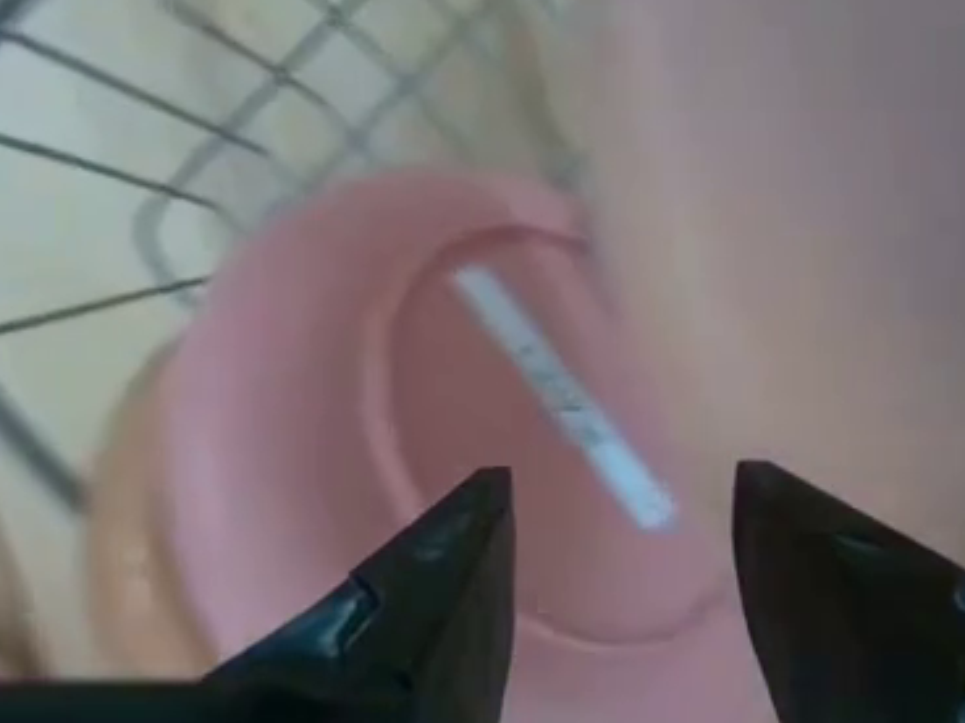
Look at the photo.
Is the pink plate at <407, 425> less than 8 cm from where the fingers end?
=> no
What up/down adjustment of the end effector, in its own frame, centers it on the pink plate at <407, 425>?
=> down by 2.9 cm
